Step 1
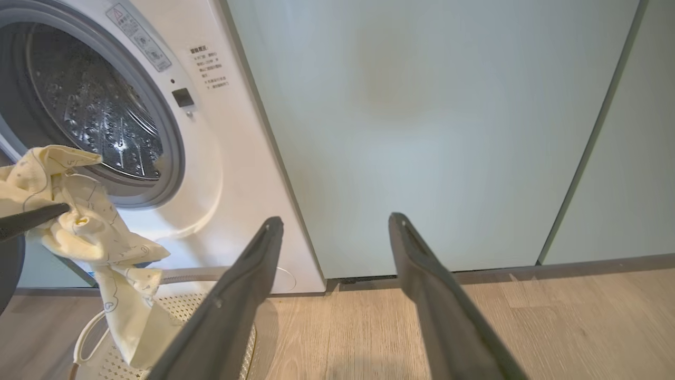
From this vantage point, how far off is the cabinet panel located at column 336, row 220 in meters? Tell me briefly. Looks like 0.436 m.
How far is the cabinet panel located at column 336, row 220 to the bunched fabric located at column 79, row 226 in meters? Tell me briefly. My estimate is 0.331 m.
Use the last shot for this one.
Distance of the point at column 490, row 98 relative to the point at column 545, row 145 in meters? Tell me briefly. Somewhere around 0.112 m.
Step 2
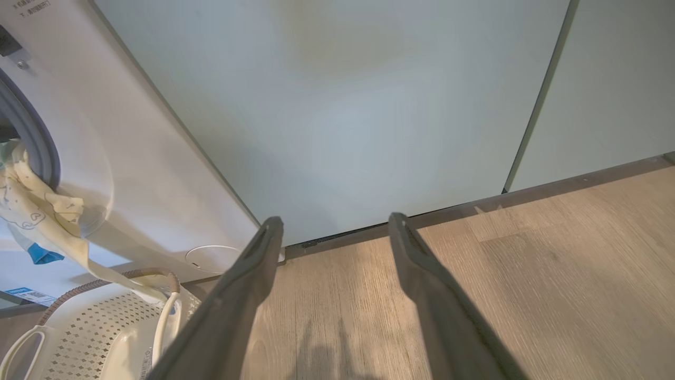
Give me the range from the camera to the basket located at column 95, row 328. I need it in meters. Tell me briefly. 0.475 m or so.
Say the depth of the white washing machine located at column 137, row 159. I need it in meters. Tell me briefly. Roughly 0.295 m from the viewpoint.
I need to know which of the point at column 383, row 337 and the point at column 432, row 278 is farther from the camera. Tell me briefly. The point at column 383, row 337 is farther.
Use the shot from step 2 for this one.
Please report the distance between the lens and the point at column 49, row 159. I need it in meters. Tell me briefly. Somewhere near 0.299 m.
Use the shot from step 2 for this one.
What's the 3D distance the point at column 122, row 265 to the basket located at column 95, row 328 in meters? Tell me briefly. It's about 0.154 m.
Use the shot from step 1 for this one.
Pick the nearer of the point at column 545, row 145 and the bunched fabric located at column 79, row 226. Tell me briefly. The bunched fabric located at column 79, row 226 is closer.
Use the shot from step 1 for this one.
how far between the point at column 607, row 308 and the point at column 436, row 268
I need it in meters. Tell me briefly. Roughly 0.669 m.
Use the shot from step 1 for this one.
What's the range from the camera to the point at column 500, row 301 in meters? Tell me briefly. 0.526 m, roughly.
